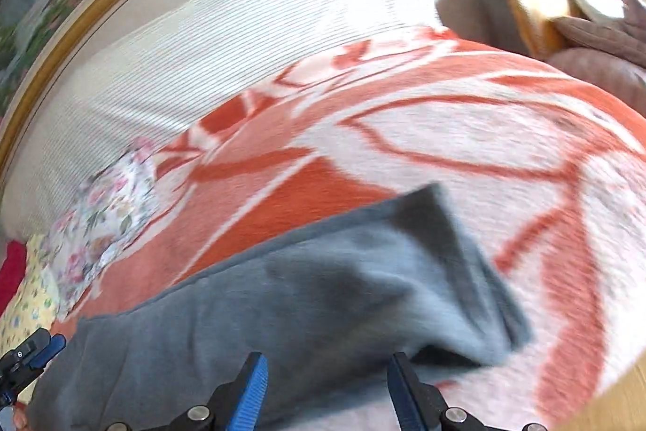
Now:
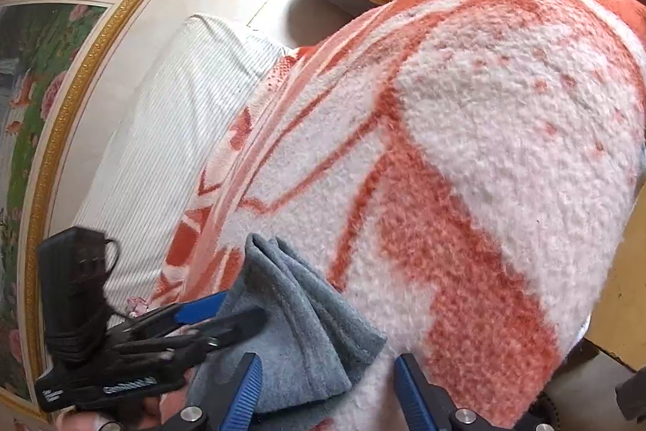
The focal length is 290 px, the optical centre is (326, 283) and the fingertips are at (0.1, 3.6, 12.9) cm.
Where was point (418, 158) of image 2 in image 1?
[583, 234]
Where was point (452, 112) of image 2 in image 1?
[611, 225]
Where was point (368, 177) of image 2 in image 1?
[543, 215]
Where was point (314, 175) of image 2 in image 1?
[483, 169]
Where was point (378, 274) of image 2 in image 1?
[535, 291]
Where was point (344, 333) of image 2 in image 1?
[513, 320]
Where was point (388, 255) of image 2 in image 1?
[546, 283]
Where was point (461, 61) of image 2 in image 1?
[627, 197]
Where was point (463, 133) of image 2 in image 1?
[614, 245]
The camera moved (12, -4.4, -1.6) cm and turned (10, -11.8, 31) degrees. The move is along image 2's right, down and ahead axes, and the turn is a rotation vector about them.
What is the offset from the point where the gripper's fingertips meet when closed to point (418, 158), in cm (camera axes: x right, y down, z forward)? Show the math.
In image 1: (583, 234)
Lens distortion: too large to triangulate
Depth: about 13.1 cm
Right of the camera: about 4.6 cm
Down from the camera: about -6.3 cm
Offset = (right, down, depth) - fingertips = (4.6, -6.3, 13.1) - (0.1, 3.6, 12.9) = (4.5, -9.9, 0.2) cm
Between the fingers? no
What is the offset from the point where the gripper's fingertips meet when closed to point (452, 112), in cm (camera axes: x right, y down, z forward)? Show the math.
In image 1: (611, 225)
Lens distortion: too large to triangulate
Depth: about 11.7 cm
Right of the camera: about 6.3 cm
Down from the camera: about -8.6 cm
Offset = (right, down, depth) - fingertips = (6.3, -8.6, 11.7) - (0.1, 3.6, 12.9) = (6.2, -12.2, -1.2) cm
Between the fingers? no
